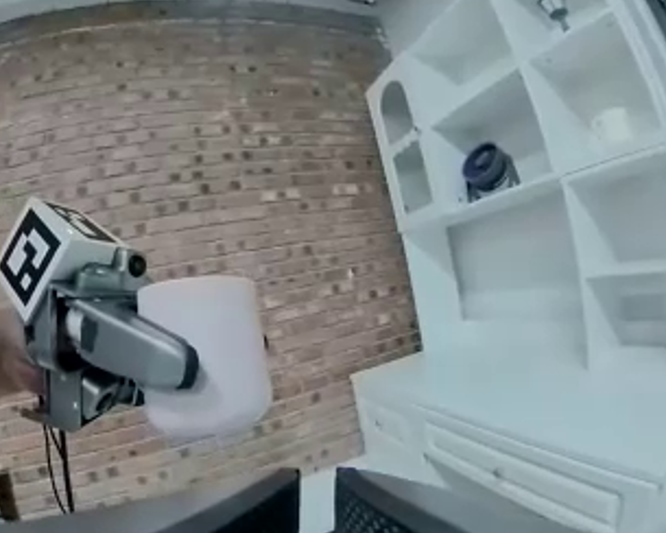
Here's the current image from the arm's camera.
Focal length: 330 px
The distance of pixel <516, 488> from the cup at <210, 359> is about 692 millimetres.
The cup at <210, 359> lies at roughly 157 millimetres from the camera.
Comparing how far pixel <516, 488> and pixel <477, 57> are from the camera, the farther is pixel <477, 57>.
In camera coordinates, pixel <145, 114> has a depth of 1139 millimetres.
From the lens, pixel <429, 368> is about 1094 millimetres away.
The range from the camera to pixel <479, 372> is 923 millimetres.
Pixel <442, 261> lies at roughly 1432 millimetres from the camera.
